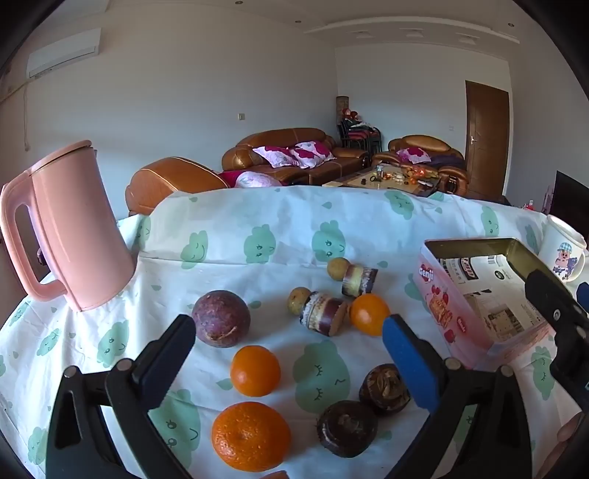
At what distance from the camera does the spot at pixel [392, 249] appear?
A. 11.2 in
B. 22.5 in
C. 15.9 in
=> A
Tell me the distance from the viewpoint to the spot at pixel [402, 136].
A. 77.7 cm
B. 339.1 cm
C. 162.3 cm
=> B
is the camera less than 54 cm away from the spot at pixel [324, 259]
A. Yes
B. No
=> A
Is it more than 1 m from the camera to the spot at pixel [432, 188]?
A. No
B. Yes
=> B
